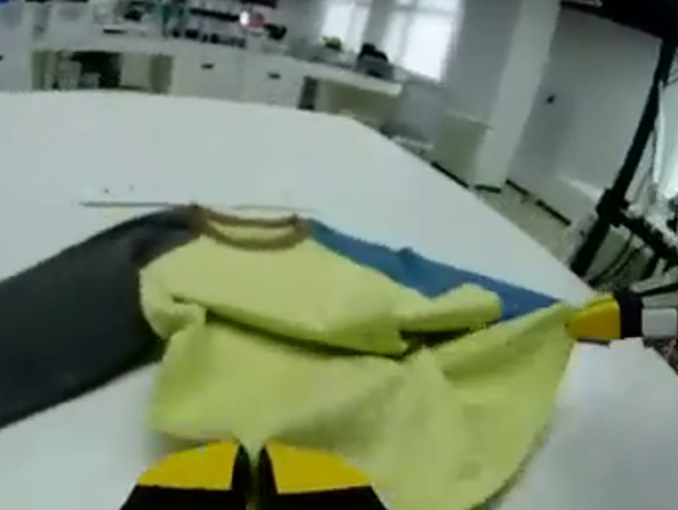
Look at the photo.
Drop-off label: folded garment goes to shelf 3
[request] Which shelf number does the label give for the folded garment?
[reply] Shelf 3
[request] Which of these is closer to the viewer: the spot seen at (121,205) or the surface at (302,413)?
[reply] The surface at (302,413).
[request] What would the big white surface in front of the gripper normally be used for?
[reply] Working or putting things on
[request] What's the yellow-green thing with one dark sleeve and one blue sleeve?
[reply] It's a long-sleeved shirt lying on the table.
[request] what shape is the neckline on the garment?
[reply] Rounded, like a crew neck
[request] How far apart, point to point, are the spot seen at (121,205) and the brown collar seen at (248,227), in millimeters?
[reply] About 138 millimetres.
